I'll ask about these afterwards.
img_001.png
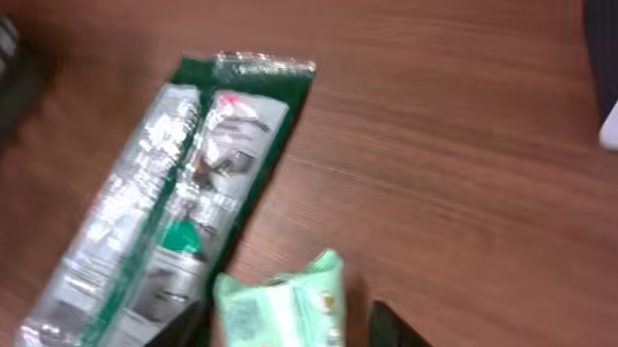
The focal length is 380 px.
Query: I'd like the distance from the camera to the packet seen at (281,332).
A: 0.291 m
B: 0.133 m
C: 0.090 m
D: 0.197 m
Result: D
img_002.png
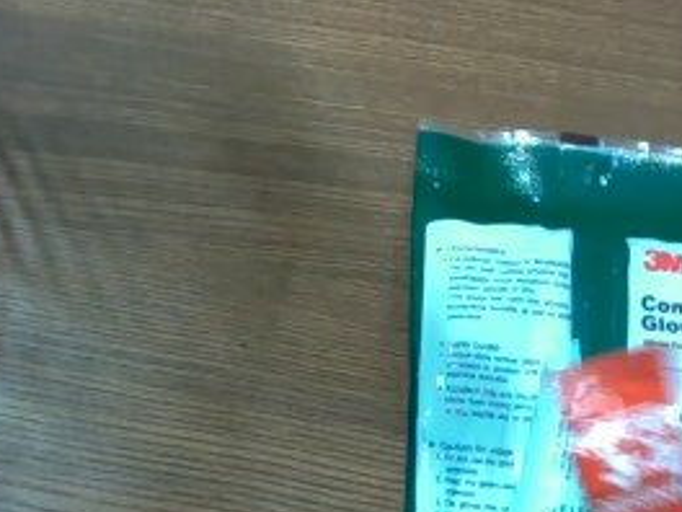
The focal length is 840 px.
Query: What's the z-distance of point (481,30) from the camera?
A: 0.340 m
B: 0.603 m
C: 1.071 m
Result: A
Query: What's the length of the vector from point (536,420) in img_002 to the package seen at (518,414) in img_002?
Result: 0.008 m
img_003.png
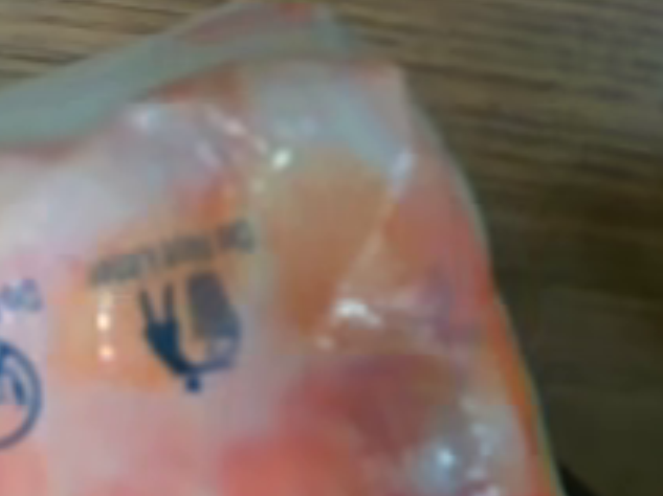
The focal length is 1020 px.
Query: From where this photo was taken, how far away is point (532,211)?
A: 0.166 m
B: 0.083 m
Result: A
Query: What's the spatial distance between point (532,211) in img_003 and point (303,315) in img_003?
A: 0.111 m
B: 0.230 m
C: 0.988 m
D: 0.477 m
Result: A
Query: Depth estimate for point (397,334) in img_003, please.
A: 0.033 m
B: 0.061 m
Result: B
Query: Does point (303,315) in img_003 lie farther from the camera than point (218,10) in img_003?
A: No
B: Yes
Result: A
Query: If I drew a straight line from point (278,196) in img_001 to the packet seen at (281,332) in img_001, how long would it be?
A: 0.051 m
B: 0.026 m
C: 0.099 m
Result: C
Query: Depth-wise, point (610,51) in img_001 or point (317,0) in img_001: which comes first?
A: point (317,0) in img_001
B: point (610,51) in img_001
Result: B
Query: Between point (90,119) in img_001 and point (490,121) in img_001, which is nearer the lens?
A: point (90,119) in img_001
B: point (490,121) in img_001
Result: B
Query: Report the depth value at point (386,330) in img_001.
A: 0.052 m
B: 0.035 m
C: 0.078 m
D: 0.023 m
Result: C
